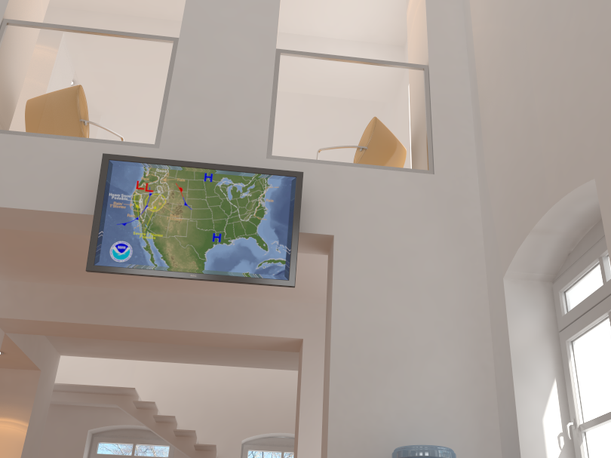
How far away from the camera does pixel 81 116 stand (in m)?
5.12

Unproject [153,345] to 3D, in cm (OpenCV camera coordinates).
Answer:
(-198, 151, 881)

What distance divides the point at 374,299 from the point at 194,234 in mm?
1319

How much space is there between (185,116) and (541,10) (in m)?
2.67

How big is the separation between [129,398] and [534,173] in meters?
7.48

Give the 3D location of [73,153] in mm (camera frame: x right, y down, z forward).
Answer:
(-1693, -552, 4943)

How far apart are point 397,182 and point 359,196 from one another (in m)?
0.34

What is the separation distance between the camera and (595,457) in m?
3.98

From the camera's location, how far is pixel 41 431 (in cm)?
885

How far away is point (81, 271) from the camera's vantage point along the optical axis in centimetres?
669

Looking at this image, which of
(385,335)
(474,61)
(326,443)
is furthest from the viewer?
(474,61)

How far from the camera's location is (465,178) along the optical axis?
5170 millimetres

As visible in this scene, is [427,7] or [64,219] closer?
[64,219]

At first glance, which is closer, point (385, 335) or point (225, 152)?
point (385, 335)

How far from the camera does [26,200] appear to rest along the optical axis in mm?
4738

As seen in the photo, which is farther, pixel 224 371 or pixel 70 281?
pixel 224 371

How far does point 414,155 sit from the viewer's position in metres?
5.25

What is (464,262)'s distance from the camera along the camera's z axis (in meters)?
4.84

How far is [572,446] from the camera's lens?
4.00 metres

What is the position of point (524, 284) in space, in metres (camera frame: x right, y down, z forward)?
(1.48, 0.38, 4.46)

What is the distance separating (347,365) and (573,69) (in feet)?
7.50

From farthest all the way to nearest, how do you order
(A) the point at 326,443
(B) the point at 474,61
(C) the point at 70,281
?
(C) the point at 70,281
(B) the point at 474,61
(A) the point at 326,443

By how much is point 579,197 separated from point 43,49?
4.18 m
